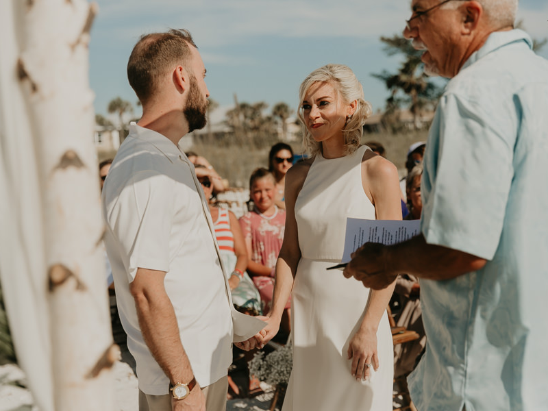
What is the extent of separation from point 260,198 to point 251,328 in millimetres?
3602

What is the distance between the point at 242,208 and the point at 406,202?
767 centimetres

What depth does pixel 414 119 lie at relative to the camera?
125ft

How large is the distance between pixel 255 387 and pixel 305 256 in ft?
8.76

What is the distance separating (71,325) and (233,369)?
15.5 ft

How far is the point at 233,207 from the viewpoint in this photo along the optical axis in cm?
1385

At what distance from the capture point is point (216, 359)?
7.22 ft

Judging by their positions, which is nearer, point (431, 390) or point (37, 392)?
point (37, 392)

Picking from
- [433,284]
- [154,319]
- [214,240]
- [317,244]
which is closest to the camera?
[433,284]

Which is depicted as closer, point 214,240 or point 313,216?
point 214,240

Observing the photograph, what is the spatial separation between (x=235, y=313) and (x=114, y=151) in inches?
782

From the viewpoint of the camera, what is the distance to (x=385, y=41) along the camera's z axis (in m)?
40.3

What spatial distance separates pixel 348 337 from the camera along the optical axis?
2.71 meters

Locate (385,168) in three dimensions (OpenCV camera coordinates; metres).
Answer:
(0.58, -0.19, 2.72)

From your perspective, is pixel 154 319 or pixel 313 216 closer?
pixel 154 319

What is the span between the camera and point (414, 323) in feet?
15.1

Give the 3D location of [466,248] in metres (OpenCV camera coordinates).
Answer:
(0.49, 0.11, 1.33)

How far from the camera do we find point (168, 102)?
90.3 inches

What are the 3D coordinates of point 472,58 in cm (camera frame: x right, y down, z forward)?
(57, -42, 148)

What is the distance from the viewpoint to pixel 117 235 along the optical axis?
2017mm

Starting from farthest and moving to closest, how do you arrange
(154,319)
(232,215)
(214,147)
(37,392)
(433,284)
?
(214,147) → (232,215) → (154,319) → (433,284) → (37,392)

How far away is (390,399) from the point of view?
110 inches

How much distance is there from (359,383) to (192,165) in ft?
4.56
